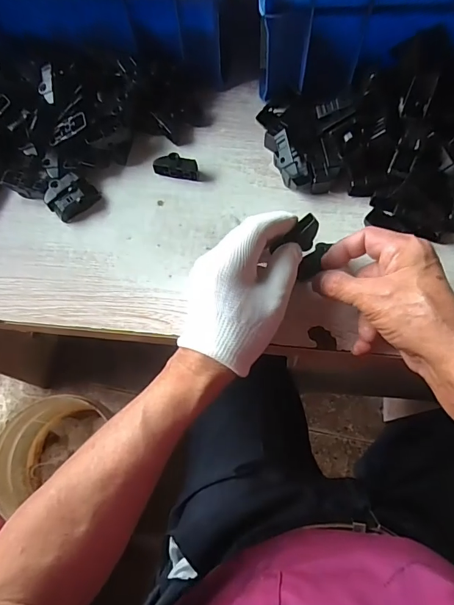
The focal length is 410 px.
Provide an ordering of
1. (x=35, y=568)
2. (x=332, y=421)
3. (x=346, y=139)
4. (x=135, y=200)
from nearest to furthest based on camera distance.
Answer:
(x=35, y=568)
(x=346, y=139)
(x=135, y=200)
(x=332, y=421)

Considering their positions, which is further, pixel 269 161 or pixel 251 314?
pixel 269 161

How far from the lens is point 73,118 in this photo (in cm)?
41.3

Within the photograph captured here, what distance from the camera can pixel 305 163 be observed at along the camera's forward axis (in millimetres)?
410

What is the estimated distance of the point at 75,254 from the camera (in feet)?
1.347

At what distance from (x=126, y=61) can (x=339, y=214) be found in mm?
266

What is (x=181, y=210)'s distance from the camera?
42.2 cm

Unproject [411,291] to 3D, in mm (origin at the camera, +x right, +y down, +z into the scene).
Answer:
(130, -8, 293)

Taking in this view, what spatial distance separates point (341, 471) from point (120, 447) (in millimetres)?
870

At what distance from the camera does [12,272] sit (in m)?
0.402

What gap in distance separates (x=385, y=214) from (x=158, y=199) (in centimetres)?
22.3

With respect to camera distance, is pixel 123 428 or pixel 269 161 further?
pixel 269 161

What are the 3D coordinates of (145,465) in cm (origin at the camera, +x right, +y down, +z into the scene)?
(-6.1, 12.1, 30.9)

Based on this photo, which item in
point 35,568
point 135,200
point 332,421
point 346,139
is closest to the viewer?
point 35,568

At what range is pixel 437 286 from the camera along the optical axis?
0.293 metres

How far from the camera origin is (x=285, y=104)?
0.443m

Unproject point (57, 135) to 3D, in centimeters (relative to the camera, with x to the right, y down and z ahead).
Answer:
(-17.3, -17.0, 42.3)

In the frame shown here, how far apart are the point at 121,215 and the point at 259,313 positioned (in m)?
0.200

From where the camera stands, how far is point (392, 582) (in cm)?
29.0

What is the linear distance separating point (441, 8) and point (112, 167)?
334 mm

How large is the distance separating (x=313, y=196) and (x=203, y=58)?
0.619 ft

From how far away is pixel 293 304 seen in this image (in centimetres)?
38.4

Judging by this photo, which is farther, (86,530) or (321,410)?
(321,410)
